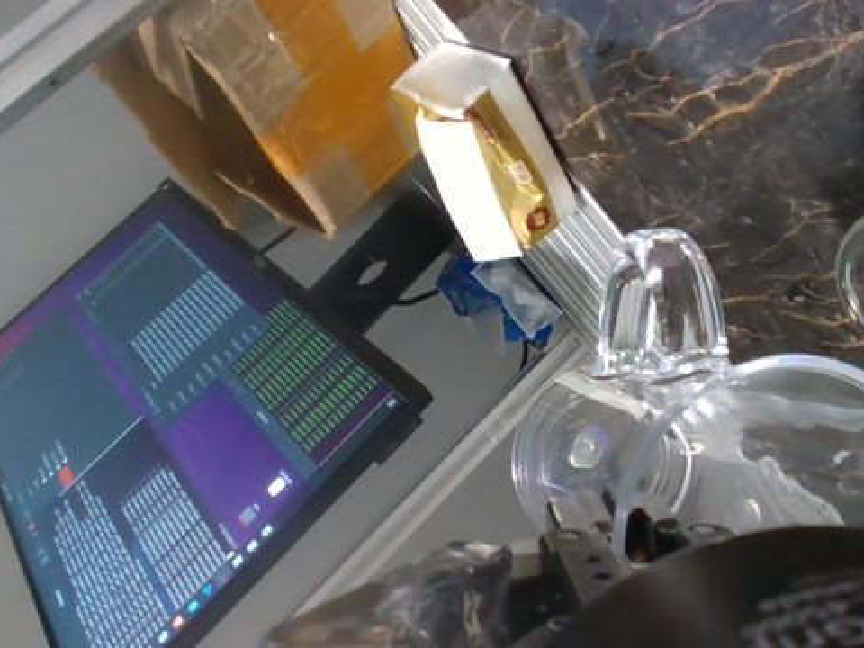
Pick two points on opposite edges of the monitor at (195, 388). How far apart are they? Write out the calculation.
Real size ≈ 31.8 cm
Opposite edges: (22, 560), (298, 286)
Apparent size = √((298 − 22)² + (560 − 286)²) = 389 px
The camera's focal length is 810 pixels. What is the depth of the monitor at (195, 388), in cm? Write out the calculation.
Depth = focal length × real size / apparent size = 810 × 31.8 / 389 = 66.2 cm
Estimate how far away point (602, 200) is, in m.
0.543
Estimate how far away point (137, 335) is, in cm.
79.4
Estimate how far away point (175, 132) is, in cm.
60.0
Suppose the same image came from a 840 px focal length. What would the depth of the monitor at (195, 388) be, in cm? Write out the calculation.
Depth = focal length × real size / apparent size = 840 × 31.8 / 389 = 68.7 cm
